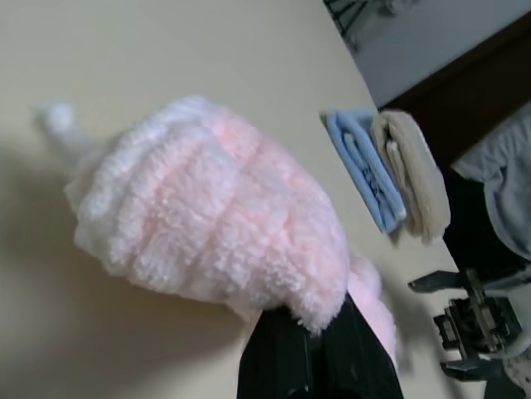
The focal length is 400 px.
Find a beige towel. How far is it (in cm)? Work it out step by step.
Position in the image: (398, 138)
Opposite edges: (390, 110), (437, 238)
Span in pixels = √((437 - 390)² + (238 - 110)²) = 136 px
True span ≈ 17.0 cm
Depth = focal length × true span / span in pixels = 400 × 17.0 / 136 = 50.0 cm
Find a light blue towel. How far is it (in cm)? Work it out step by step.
Position in the image: (349, 126)
Opposite edges: (346, 111), (388, 233)
Span in pixels = √((388 - 346)² + (233 - 111)²) = 129 px
True span ≈ 16.5 cm
Depth = focal length × true span / span in pixels = 400 × 16.5 / 129 = 51.2 cm
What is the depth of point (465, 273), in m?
0.393
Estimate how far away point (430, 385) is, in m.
0.438
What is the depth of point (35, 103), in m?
0.198
